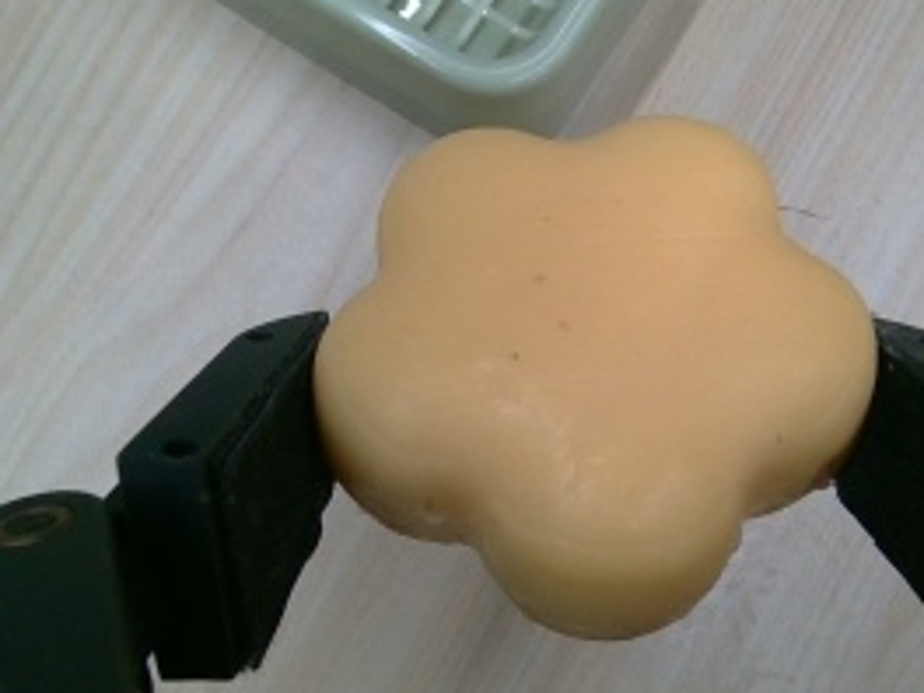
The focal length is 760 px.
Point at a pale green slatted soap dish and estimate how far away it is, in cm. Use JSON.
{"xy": [470, 33], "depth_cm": 16.8}
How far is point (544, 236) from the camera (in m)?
0.086
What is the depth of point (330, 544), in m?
0.176
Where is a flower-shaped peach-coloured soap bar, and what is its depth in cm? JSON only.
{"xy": [596, 351], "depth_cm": 7.9}
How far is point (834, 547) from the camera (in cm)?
17.6
